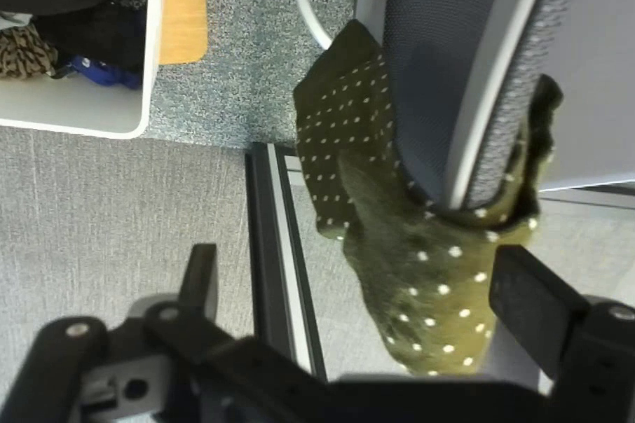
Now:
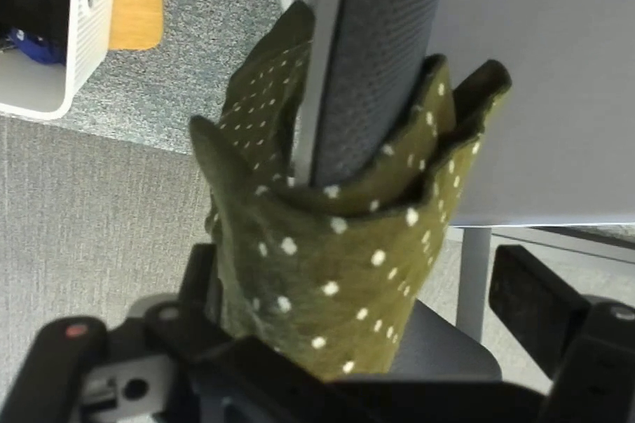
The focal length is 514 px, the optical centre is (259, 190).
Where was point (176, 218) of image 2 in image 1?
[200, 207]
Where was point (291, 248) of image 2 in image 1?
[457, 253]
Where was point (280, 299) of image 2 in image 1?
[440, 287]
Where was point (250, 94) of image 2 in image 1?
[325, 109]
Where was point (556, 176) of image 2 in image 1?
[575, 143]
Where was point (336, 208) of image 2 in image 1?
[483, 223]
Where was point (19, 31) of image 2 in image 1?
[84, 59]
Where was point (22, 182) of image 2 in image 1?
[50, 186]
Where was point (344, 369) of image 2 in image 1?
[483, 327]
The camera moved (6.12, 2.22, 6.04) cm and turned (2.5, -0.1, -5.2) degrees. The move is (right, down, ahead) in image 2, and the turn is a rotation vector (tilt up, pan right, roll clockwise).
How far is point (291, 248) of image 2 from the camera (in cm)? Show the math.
In image 1: (457, 253)
Lens distortion: small
With the camera's turn undone = (457, 253) rotated by (-2.5, 0.1, 5.2) degrees = (452, 294)
Shift in x = 452 - 291 = 161 px
Pixels from centre = 452 - 259 = 193 px
Depth = (focal length * move right - pixels from centre * move ahead) / shift = (514 * 6.12 - 193 * 6.04) / 161 = (3145.68 - 1165.72) / 161 = 1979.96 / 161 = 12.3 cm
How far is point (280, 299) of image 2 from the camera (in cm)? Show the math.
In image 1: (440, 287)
Lens distortion: small
With the camera's turn undone = (440, 287) rotated by (-2.5, 0.1, 5.2) degrees = (432, 327)
Shift in x = 432 - 280 = 152 px
Pixels from centre = 432 - 259 = 173 px
Depth = (focal length * move right - pixels from centre * move ahead) / shift = (514 * 6.12 - 173 * 6.04) / 152 = (3145.68 - 1044.92) / 152 = 2100.76 / 152 = 13.8 cm
